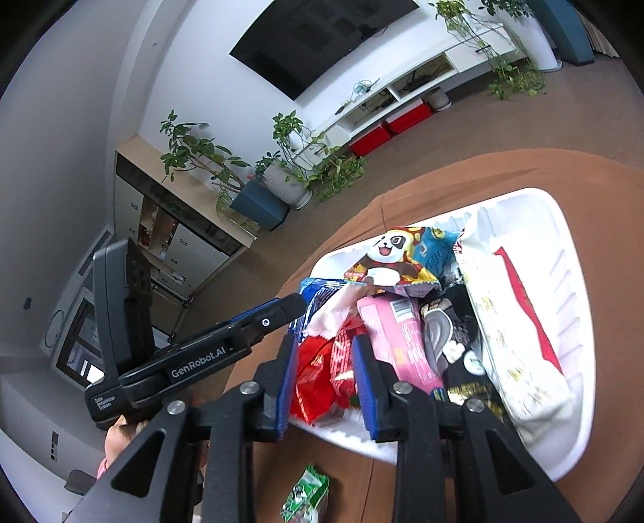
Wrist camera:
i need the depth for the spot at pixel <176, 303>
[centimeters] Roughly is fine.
The camera sees the spot at pixel <176, 303> at a depth of 446 centimeters.

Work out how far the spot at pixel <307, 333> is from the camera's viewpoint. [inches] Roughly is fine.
Looking through the camera, the spot at pixel <307, 333> is about 8 inches away.

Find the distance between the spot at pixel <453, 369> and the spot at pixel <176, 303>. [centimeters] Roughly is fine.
The direct distance between the spot at pixel <453, 369> and the spot at pixel <176, 303> works out to 537 centimeters.

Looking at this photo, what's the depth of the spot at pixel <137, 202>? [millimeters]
From the viewpoint of this photo, the spot at pixel <137, 202> is 2663 millimeters away.

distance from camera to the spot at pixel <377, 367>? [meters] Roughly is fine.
Relative to the camera, the spot at pixel <377, 367> sits at a depth of 0.09 meters.

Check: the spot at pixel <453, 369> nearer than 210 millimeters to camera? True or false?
True

